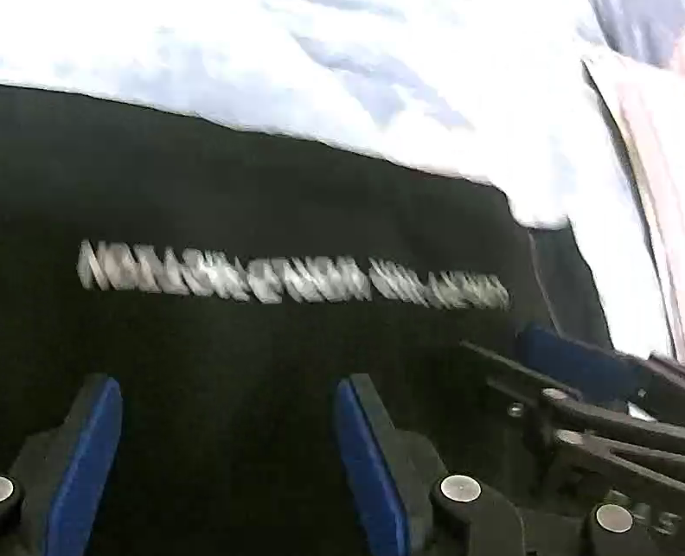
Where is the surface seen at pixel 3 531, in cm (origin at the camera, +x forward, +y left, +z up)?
(6.4, 5.0, -4.1)

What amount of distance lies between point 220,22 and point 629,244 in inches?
20.92

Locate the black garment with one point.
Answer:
[89,207]

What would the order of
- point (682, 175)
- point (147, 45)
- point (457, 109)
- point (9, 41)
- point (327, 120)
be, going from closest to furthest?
1. point (9, 41)
2. point (147, 45)
3. point (327, 120)
4. point (457, 109)
5. point (682, 175)

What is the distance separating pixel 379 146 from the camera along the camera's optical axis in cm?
38.0

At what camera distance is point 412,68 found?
17.33 inches

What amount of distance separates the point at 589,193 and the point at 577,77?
0.645ft

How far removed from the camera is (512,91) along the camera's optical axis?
21.00 inches

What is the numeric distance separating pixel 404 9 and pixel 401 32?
0.034 m

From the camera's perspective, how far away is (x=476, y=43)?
0.522 m

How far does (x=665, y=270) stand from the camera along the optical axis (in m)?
0.573

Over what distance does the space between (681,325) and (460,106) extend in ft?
1.234

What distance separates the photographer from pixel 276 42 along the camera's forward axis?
35.4cm

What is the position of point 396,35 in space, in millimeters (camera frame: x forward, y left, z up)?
(443, -55, 212)

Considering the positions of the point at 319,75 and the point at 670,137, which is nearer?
the point at 319,75

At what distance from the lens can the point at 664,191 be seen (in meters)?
0.584

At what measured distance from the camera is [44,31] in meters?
0.247

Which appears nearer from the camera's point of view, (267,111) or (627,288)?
(267,111)
